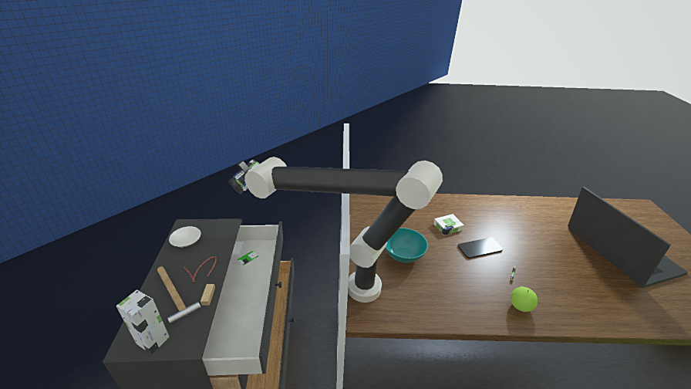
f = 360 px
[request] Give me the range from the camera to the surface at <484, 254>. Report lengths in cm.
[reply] About 129 centimetres
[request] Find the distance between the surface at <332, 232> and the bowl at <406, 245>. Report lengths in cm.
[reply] About 136 centimetres
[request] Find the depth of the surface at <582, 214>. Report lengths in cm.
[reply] About 135 centimetres
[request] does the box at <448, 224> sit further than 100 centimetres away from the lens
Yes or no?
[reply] Yes
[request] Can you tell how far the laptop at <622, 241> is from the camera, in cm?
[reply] About 121 centimetres
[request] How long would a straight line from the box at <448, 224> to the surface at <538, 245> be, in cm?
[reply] About 34 centimetres
